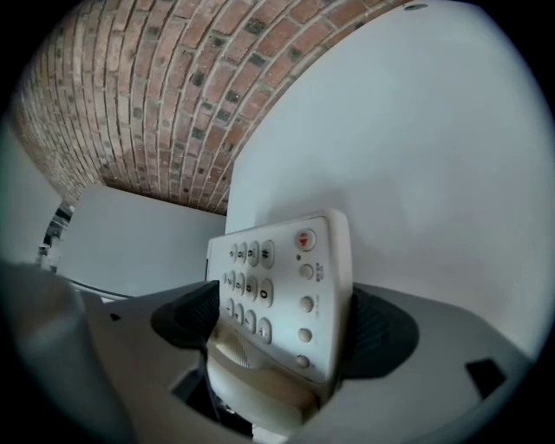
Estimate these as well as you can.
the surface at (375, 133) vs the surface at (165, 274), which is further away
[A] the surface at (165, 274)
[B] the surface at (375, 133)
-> A
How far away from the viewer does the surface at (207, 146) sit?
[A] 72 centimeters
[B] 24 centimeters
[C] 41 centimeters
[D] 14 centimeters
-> C
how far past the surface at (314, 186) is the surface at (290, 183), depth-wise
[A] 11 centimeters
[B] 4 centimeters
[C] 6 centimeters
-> B
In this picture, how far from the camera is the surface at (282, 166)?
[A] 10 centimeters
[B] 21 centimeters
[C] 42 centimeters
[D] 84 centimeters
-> B
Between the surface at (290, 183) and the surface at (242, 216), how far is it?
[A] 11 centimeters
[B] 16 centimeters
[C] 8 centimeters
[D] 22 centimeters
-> B
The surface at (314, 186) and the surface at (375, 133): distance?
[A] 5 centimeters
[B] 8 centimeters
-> B
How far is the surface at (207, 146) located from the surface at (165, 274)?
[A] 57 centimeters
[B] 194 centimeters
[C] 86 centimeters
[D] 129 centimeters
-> A
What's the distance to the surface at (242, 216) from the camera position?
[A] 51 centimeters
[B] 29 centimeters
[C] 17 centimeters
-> B
